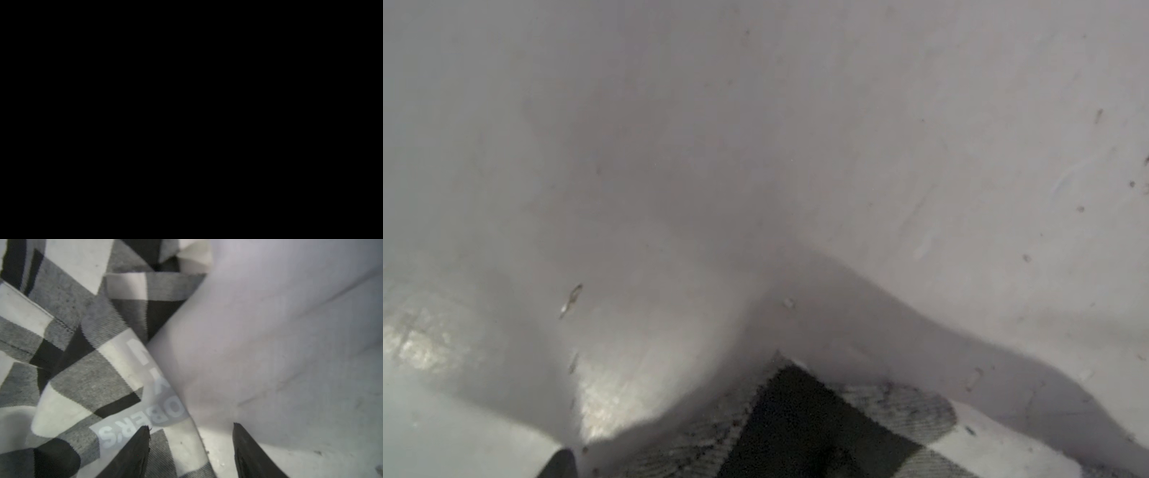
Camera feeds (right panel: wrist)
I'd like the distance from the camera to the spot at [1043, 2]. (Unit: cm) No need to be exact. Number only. 10
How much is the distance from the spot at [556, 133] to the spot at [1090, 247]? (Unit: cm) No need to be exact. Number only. 12
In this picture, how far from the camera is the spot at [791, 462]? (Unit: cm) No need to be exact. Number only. 11
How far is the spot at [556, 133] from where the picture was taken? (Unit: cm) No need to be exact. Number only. 8
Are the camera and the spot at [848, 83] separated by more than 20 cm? No
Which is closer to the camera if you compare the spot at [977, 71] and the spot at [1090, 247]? spot at [977, 71]
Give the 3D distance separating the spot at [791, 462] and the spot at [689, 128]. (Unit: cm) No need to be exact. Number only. 7
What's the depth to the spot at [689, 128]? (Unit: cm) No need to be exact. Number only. 8
